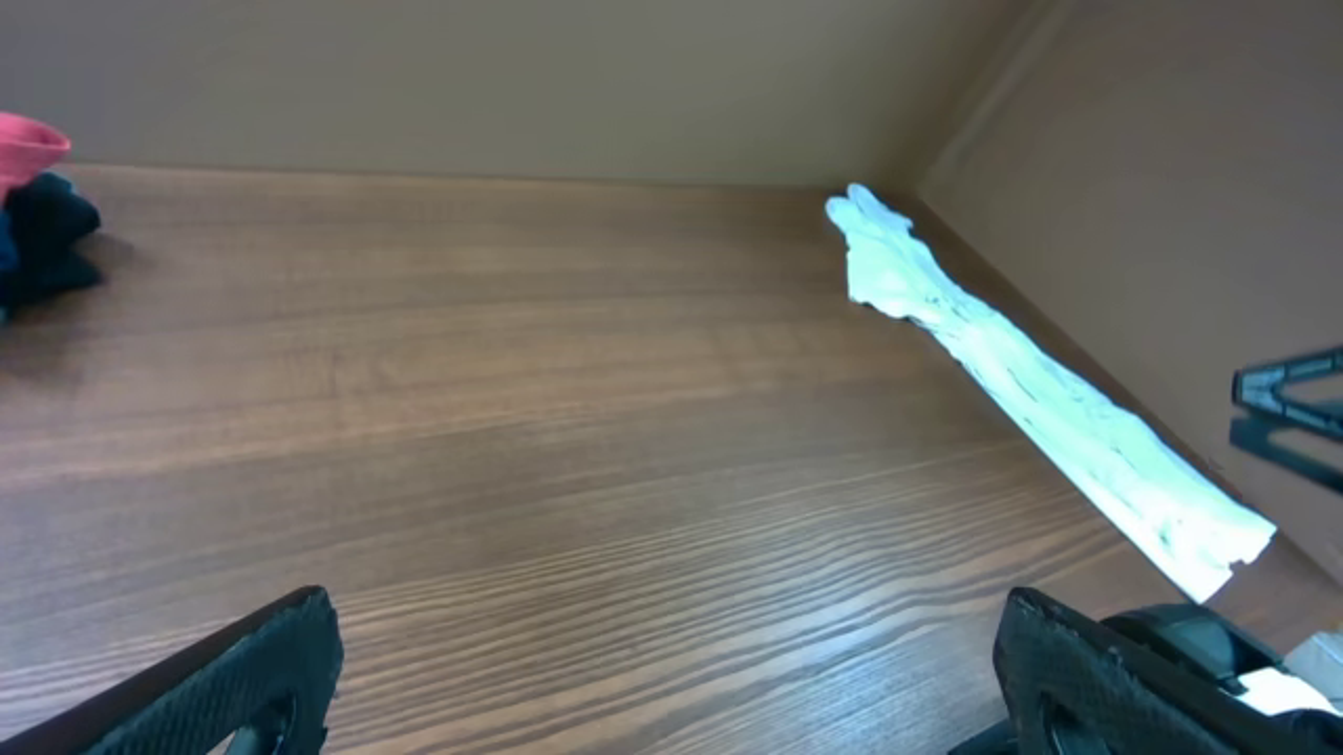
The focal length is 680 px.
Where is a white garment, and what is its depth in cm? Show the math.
Position in the image: (1008, 389)
Edge pixels: (844, 238), (1237, 565)
Size in pixels = √((1237 − 844)² + (565 − 238)²) = 511 px
Actual size ≈ 58.8 cm
Distance = focal length × actual size / size in pixels = 680 × 58.8 / 511 = 78.2 cm
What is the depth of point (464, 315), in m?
0.636
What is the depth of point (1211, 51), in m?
0.803
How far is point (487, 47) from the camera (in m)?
0.695
